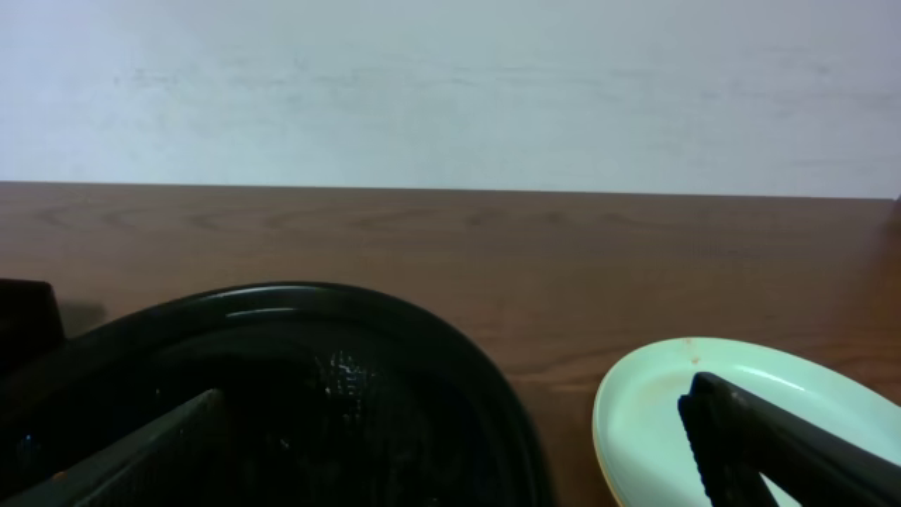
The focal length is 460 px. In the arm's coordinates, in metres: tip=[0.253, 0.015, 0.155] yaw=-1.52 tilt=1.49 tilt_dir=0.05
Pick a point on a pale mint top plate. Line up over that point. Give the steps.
Pale mint top plate: at (652, 420)
Going straight down, the gripper lands: below the picture
Offset right in the picture ≈ 0.132 m
Offset up in the picture ≈ 0.137 m
Picture right, in the arm's axes = (cos(yaw), sin(yaw)) = (cos(-1.52), sin(-1.52)) = (0.051, -0.999)
Picture up, in the arm's axes = (-sin(yaw), cos(yaw)) = (0.999, 0.051)
Move = offset right · picture right + offset up · picture up = 0.132 · (0.051, -0.999) + 0.137 · (0.999, 0.051) = (0.144, -0.125) m
Goal = tip + move = (0.253, 0.015) + (0.144, -0.125) = (0.397, -0.110) m
Length of the move = √(0.144² + (-0.125)²) = 0.191 m
Lined up already (within 0.02 m)? 0.191 ≥ 0.02, so no
